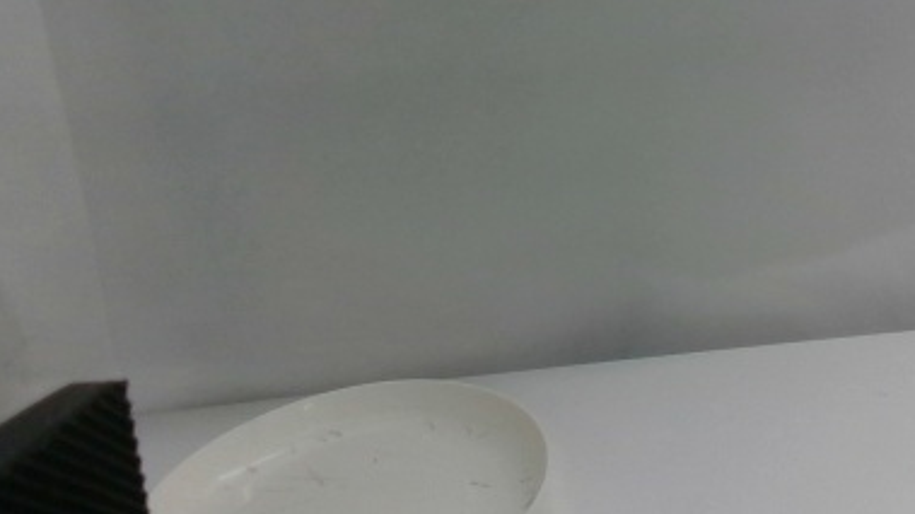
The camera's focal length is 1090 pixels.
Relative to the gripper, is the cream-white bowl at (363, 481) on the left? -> Yes
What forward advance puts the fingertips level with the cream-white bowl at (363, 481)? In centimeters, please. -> 33.0
